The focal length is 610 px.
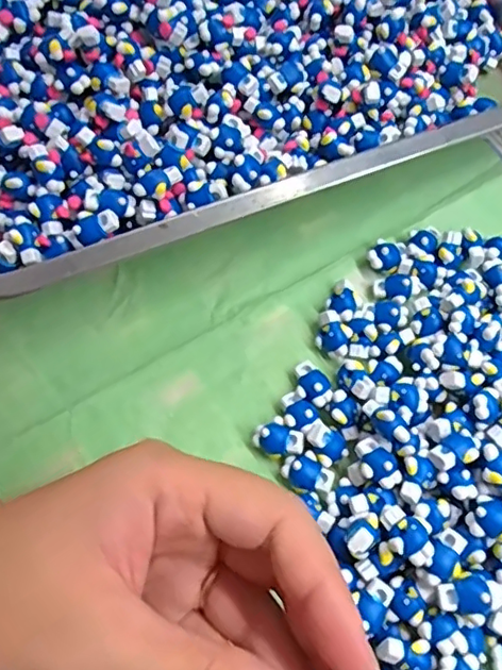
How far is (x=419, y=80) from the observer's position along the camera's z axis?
312 mm

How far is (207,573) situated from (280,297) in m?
0.147

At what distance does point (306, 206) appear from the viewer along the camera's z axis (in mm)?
312

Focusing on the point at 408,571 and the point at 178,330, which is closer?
the point at 408,571

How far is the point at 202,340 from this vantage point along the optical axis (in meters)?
0.286

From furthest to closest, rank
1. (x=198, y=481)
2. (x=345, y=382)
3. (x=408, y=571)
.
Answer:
1. (x=345, y=382)
2. (x=408, y=571)
3. (x=198, y=481)

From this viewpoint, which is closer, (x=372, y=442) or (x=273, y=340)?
(x=372, y=442)

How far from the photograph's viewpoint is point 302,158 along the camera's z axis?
0.291 metres

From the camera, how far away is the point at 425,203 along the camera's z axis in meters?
0.315

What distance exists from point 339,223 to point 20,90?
0.542ft

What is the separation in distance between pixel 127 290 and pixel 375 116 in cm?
15.2

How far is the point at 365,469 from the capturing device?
24.9 cm

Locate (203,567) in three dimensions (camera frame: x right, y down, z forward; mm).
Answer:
(-14, 68, 182)

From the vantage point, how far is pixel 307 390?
271 millimetres

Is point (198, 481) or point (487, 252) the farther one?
point (487, 252)

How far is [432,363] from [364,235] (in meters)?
0.079

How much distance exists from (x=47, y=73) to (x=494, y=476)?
0.261 meters

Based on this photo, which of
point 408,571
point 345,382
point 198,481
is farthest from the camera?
point 345,382

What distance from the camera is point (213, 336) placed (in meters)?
0.287

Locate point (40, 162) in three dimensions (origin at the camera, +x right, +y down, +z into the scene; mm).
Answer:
(-91, -76, 265)

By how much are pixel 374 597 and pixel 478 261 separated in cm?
16.1

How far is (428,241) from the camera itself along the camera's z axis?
296mm

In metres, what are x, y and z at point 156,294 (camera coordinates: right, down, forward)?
(-0.046, -0.020, 0.296)
